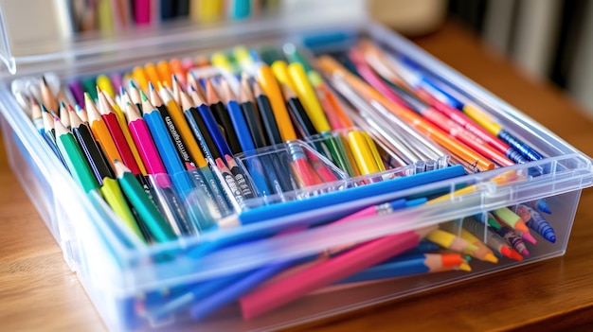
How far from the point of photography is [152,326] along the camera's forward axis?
19.7 inches

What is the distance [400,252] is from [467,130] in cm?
17

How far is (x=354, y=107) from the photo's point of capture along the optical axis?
713mm

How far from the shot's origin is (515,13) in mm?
1243

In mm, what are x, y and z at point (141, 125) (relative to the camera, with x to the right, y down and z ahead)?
(-124, -33, 604)

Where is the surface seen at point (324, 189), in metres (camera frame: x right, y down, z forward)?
(0.02, 0.02, 0.57)

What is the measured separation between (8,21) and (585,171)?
0.55 metres

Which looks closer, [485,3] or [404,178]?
[404,178]

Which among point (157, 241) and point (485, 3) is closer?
point (157, 241)

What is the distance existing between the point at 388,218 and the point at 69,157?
0.24m

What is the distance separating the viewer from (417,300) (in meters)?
0.56

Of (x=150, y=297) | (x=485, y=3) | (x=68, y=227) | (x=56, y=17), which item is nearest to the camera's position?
(x=150, y=297)

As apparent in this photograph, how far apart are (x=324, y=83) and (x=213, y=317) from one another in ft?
1.02

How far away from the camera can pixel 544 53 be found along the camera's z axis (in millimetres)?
1271

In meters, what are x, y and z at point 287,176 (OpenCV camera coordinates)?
(-0.01, 0.01, 0.59)

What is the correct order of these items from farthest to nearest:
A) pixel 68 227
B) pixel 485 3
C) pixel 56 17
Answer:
pixel 485 3 > pixel 56 17 > pixel 68 227

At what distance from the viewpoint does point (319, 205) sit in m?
0.53

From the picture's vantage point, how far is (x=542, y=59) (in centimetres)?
127

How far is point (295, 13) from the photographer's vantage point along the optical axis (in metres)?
0.86

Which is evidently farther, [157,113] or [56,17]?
[56,17]

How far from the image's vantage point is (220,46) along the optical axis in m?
0.83

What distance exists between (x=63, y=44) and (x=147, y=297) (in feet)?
1.25

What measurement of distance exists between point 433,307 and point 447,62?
1.54 feet
